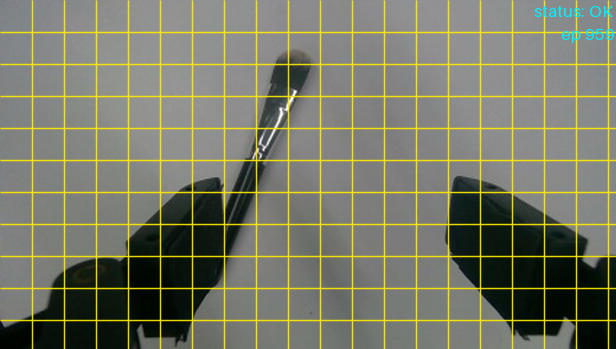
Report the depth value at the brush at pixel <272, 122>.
183 millimetres
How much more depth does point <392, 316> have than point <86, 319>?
140 millimetres
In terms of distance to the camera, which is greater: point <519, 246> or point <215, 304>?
point <215, 304>
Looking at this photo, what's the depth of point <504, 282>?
74 millimetres
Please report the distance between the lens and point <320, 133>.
188 millimetres
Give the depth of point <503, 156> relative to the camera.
199 millimetres
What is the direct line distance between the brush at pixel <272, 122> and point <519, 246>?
140 millimetres
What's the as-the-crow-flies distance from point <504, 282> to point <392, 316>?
130 millimetres
